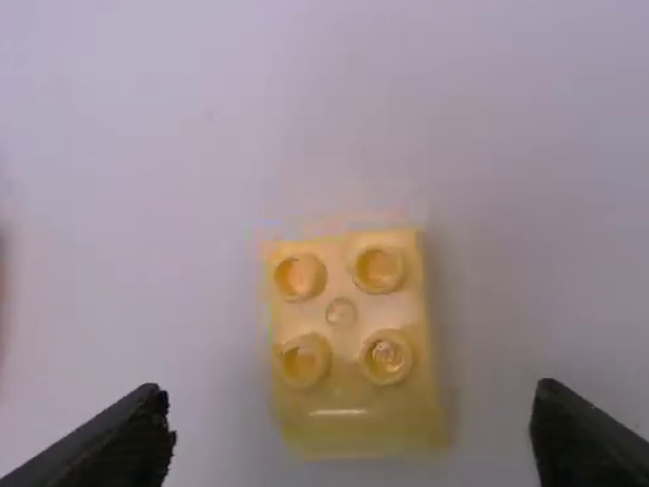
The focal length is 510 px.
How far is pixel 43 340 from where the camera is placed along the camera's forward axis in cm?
14.0

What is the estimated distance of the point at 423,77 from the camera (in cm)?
11.7

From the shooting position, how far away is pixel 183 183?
13.1 cm

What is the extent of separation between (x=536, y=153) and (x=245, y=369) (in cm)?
8.4

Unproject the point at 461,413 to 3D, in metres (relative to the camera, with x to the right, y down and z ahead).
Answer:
(0.030, 0.037, 0.110)

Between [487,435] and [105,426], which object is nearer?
[105,426]

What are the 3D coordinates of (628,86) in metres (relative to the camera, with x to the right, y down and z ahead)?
(0.065, -0.034, 0.105)

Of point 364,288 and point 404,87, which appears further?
point 404,87

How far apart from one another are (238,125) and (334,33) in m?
0.03

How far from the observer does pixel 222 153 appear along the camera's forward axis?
0.423 feet

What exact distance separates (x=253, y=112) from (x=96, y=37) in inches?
2.11

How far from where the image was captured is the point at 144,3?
5.43 inches

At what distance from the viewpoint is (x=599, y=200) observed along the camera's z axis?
0.10 meters

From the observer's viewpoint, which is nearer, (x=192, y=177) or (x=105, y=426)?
(x=105, y=426)

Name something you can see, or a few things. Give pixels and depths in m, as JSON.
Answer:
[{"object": "pale yellow block", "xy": [348, 343], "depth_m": 0.097}]

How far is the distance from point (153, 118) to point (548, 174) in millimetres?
99

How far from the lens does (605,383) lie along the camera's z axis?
10.3cm

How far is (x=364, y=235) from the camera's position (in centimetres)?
9.8
